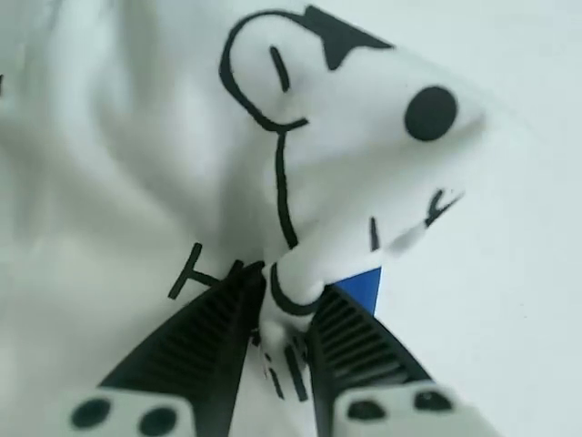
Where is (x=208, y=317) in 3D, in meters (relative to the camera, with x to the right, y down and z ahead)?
(-0.021, 0.023, 0.097)

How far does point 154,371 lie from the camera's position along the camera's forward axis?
80 mm

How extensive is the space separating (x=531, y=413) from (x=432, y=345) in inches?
3.66

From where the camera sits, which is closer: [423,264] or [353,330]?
[353,330]

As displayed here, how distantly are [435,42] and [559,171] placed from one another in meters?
0.119

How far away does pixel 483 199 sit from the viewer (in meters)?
0.253

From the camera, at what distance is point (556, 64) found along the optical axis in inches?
10.32

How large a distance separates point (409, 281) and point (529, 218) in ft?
0.305

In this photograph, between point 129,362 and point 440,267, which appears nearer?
point 129,362

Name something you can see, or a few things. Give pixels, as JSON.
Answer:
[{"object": "white shirt", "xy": [299, 181]}]

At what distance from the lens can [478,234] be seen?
25.3 cm

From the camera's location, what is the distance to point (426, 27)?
0.774 feet

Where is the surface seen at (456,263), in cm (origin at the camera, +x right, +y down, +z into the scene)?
(9.6, 2.7, 25.0)

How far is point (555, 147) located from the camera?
26.6cm

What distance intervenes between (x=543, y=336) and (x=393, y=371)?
242 mm

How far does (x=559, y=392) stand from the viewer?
277 millimetres

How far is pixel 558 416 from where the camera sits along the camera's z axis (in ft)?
0.912
